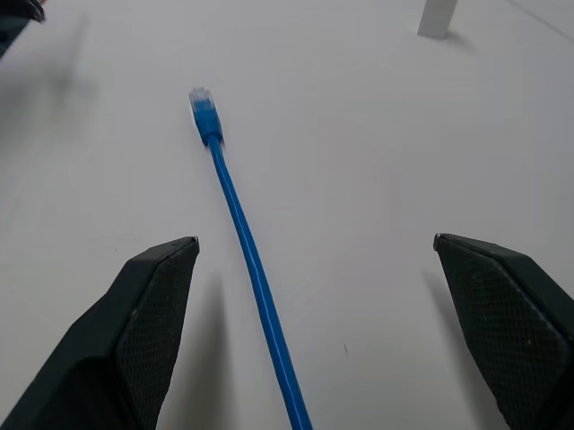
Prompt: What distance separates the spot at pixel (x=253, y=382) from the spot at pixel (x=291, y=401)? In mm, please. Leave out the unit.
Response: 12

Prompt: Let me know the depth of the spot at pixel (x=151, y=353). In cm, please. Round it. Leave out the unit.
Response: 7

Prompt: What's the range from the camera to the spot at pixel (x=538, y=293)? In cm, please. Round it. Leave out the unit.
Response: 6

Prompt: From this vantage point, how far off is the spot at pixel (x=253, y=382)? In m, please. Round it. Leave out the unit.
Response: 0.10

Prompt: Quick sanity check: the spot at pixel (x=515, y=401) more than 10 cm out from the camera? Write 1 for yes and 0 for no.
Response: 0

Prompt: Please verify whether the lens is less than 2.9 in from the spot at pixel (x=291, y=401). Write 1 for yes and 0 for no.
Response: 0

